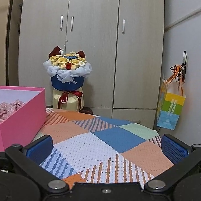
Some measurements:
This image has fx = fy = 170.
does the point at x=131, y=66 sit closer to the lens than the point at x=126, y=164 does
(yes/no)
no
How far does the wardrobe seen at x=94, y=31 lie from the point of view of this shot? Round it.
Roughly 108 cm from the viewpoint.
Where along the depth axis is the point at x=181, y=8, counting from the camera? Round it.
That's 85 cm.
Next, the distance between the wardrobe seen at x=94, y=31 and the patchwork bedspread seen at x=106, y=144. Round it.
87 cm
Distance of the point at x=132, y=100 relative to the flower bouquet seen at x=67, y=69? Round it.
I get 57 cm.
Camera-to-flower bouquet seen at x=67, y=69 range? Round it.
Approximately 87 cm.
